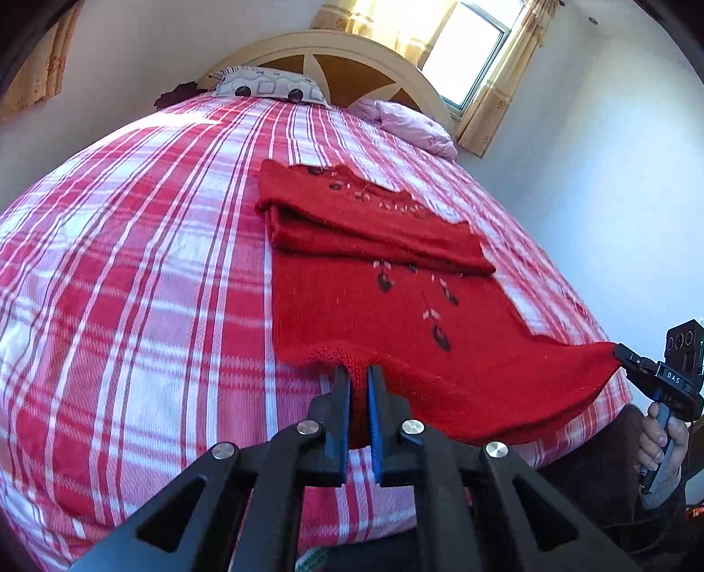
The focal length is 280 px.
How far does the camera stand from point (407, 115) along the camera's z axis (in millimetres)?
1326

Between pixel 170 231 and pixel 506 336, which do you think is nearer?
pixel 170 231

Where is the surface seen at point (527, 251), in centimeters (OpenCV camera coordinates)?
(57.3, -12.0, 76.6)

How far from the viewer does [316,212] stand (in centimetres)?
33.6

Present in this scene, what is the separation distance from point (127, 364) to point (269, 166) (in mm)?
352

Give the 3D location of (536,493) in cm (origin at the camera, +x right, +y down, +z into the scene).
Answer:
(5.1, 5.6, 4.6)

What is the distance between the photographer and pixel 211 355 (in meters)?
0.180

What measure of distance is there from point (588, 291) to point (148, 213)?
2133 mm

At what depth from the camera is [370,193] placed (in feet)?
1.623

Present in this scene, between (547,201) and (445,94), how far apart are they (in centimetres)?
116.6

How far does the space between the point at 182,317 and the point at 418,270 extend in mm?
291

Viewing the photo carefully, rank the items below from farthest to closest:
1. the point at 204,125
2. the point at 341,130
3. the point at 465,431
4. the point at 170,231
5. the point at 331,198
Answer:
the point at 341,130, the point at 204,125, the point at 331,198, the point at 170,231, the point at 465,431

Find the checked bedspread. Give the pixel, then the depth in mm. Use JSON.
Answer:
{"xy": [130, 285], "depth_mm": 184}

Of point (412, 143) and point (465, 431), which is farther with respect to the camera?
point (412, 143)

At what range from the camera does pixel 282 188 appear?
0.354m

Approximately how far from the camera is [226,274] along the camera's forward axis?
0.240 m

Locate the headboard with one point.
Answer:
(335, 53)

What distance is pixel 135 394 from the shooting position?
5.25 inches

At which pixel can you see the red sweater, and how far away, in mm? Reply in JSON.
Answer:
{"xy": [375, 307], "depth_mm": 274}

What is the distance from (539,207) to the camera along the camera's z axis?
182.9 cm
